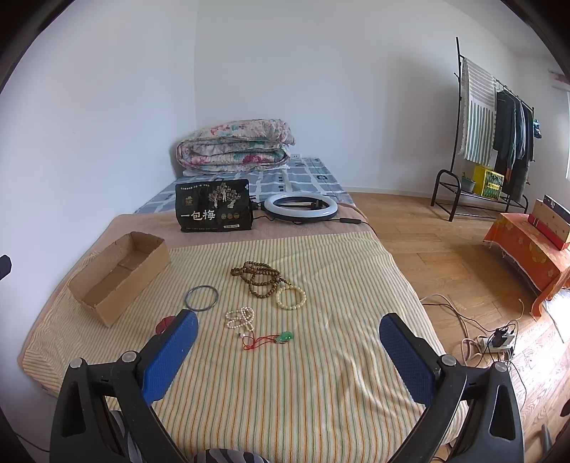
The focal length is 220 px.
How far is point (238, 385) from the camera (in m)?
0.266
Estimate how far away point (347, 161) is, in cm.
174.6
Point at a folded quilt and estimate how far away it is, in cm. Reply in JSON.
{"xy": [235, 150], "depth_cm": 123.2}
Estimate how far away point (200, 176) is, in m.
1.269
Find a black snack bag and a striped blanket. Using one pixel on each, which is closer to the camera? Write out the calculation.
Black snack bag: at (214, 207), depth ≈ 61.3 cm
Striped blanket: at (285, 374), depth ≈ 28.4 cm
Depths: 28.4 < 61.3
Closer to the camera: striped blanket
